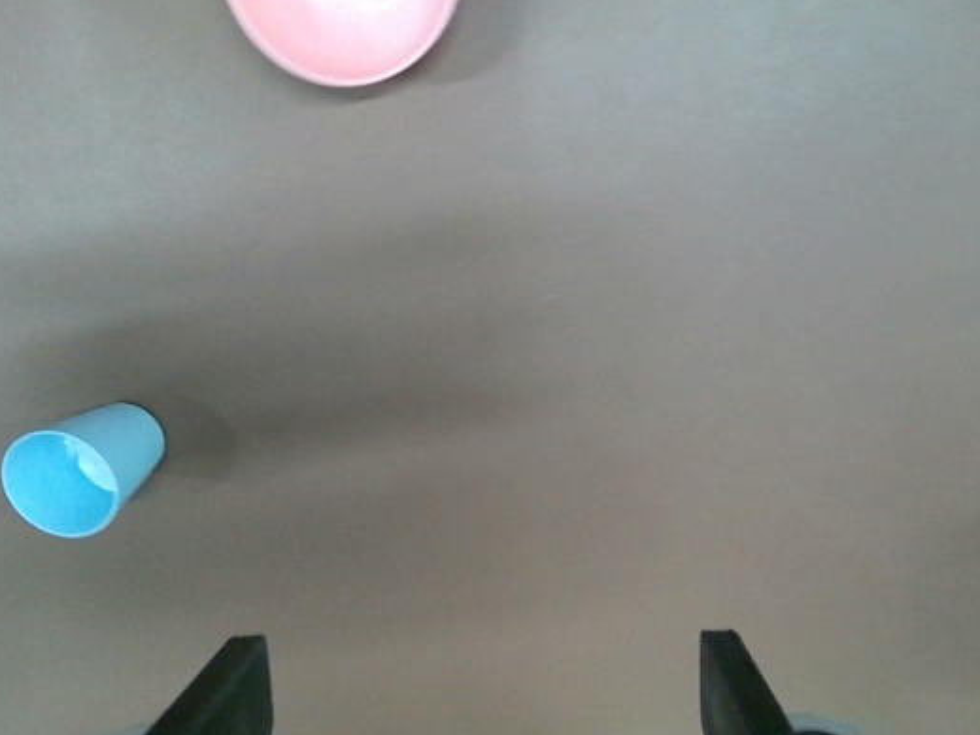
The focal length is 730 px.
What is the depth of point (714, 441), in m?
0.53
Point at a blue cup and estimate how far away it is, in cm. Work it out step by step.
Position in the image: (68, 475)
Edge pixels: (68, 420), (108, 525)
Span in pixels = sqrt((108 - 68)**2 + (525 - 420)**2) = 112 px
Real span ~ 7.3 cm
Distance = focal length * real span / span in pixels = 730 * 7.3 / 112 = 47.6 cm
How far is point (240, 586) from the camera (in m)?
0.59
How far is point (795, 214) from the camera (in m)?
0.48
